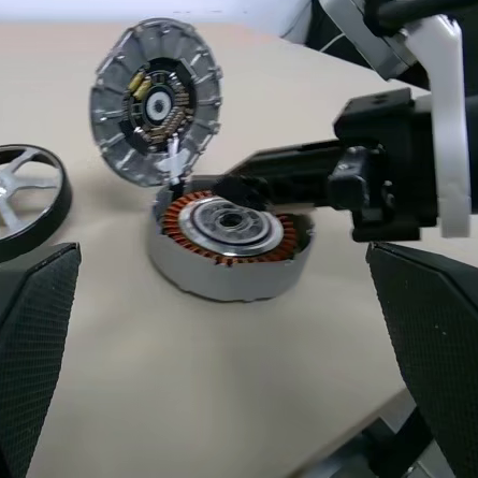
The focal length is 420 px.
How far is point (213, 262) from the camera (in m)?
0.204
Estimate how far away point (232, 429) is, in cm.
16.3
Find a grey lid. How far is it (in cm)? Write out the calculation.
Pixel: (155, 96)
Opposite edges: (155, 18), (155, 185)
Span in pixels = 185 - 18 = 167 px
Actual span ≈ 9.0 cm
Depth = focal length * actual span / span in pixels = 420 * 9.0 / 167 = 22.6 cm
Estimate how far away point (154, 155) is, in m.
0.247
